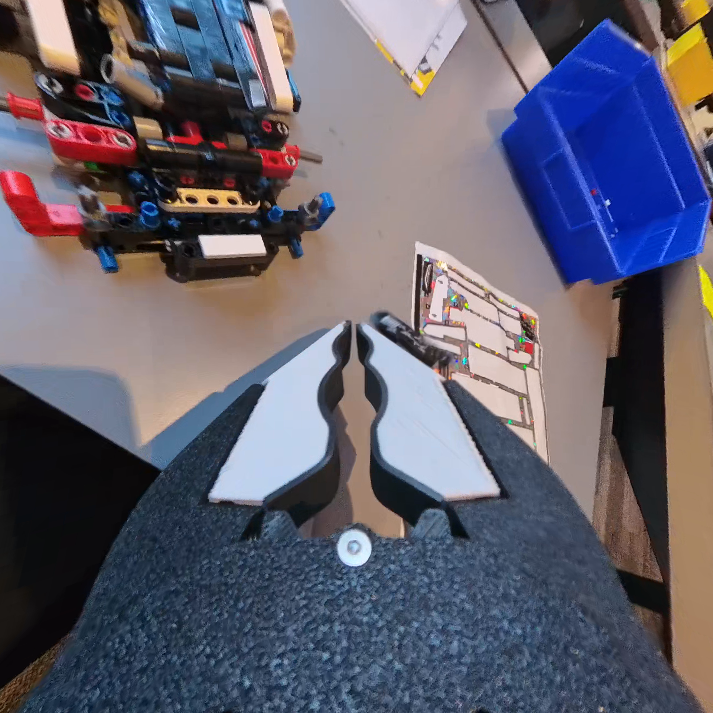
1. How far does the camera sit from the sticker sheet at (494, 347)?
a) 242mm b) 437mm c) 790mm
a)
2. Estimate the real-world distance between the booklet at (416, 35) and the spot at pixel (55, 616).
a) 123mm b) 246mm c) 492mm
c)
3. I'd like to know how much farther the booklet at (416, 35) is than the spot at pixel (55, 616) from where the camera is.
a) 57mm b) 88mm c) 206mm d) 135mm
d)
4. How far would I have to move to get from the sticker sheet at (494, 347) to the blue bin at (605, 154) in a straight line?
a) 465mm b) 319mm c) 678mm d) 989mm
a)
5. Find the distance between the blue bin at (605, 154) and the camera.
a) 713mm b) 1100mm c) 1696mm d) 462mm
d)
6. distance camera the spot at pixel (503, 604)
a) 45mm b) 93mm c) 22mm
a)
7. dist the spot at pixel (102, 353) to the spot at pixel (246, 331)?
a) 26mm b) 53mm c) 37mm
b)
